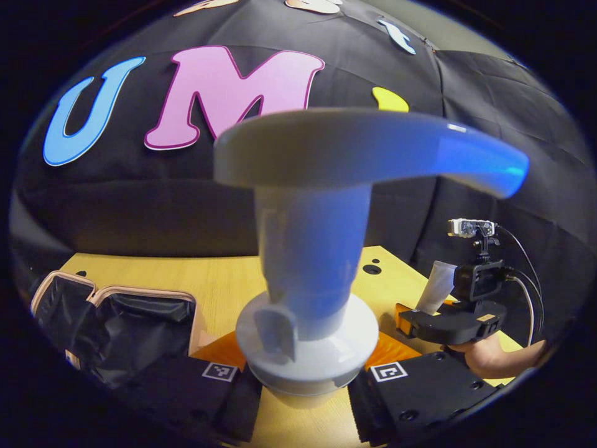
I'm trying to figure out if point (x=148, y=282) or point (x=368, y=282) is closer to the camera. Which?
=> point (x=148, y=282)
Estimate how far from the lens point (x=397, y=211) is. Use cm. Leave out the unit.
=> 66.7
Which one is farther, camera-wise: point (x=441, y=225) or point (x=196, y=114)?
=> point (x=441, y=225)
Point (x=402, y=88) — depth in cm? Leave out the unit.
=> 46.4
